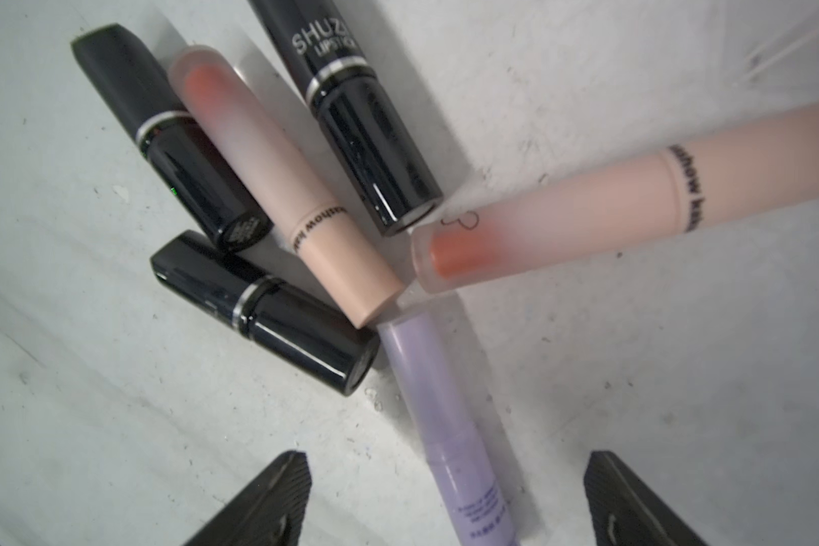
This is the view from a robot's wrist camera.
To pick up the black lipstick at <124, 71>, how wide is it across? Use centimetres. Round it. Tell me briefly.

Measured across, the black lipstick at <124, 71> comes to 2 cm.

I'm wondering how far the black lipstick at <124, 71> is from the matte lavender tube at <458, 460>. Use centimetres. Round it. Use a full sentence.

The distance from the matte lavender tube at <458, 460> to the black lipstick at <124, 71> is 15 cm.

